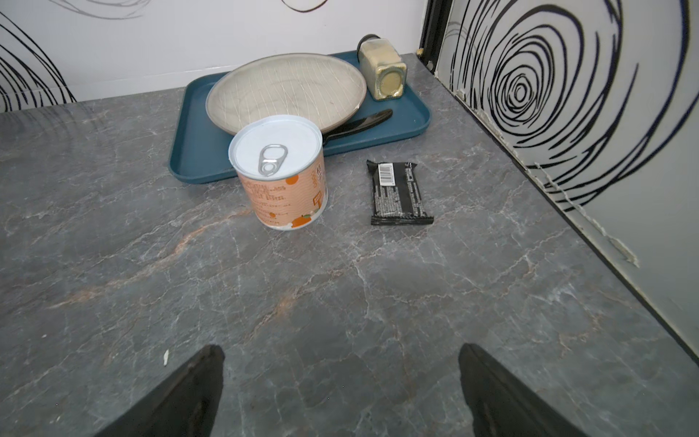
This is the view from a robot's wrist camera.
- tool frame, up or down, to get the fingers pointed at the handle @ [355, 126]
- Move up.
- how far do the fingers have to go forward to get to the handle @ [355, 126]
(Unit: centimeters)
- Estimated 24.9 cm.
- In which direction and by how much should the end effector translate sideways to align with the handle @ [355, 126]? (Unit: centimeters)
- About 1.3 cm to the right, I think.
